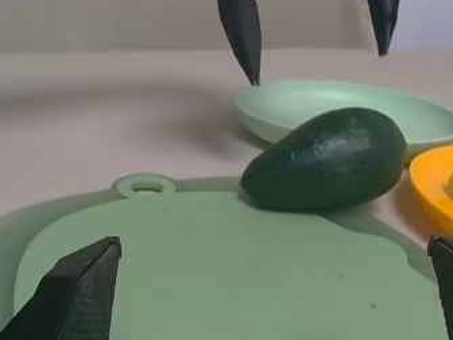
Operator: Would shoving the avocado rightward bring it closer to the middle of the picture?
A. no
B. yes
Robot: A
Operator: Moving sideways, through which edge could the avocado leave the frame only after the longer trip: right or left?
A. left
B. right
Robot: A
